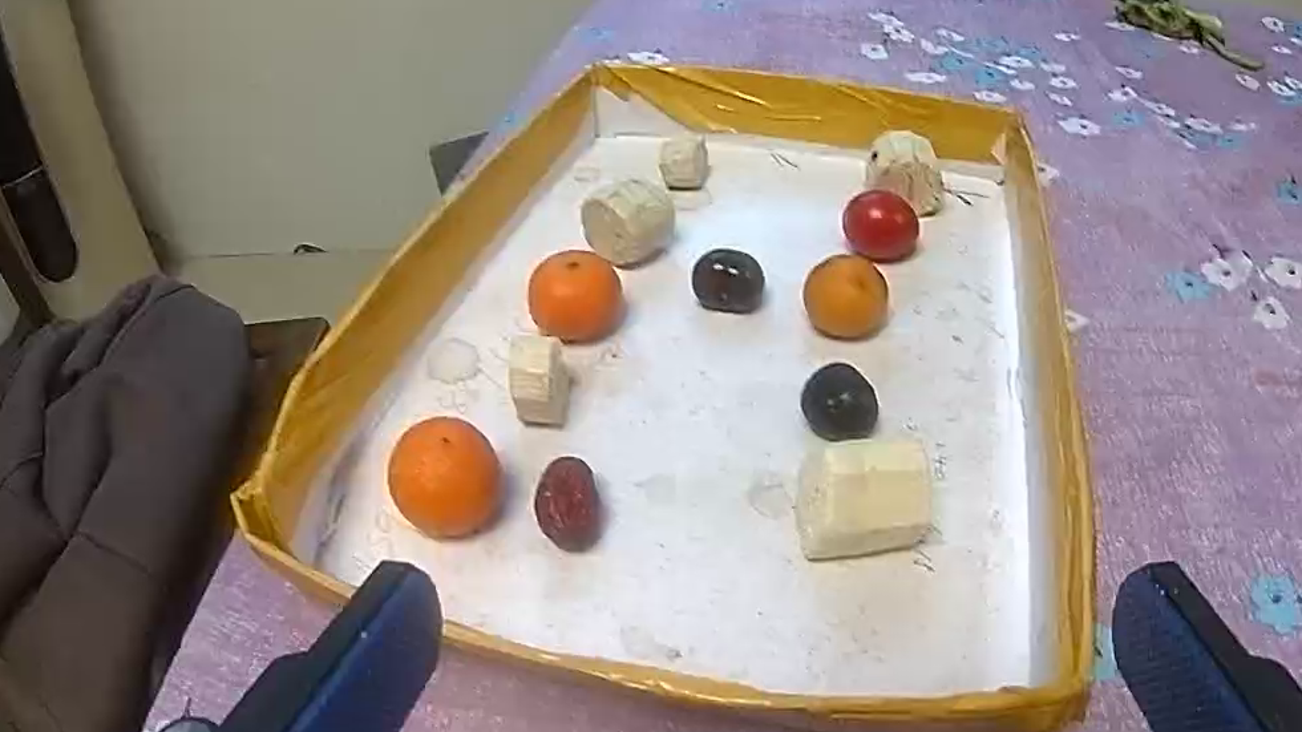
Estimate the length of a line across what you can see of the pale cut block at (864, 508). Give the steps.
Actual span ≈ 3.2 cm
Edge pixels: (858, 442), (869, 553)
Span in the image = √((869 - 858)² + (553 - 442)²) = 112 px
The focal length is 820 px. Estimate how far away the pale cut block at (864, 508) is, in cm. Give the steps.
Depth = focal length · actual span / span in the image = 820 · 3.2 / 112 = 23.4 cm
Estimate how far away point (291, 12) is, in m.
1.336
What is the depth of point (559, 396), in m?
0.266
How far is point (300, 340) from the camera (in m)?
0.728
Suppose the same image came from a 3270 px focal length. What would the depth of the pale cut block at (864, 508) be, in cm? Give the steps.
Depth = focal length · actual span / span in the image = 3270 · 3.2 / 112 = 93.4 cm
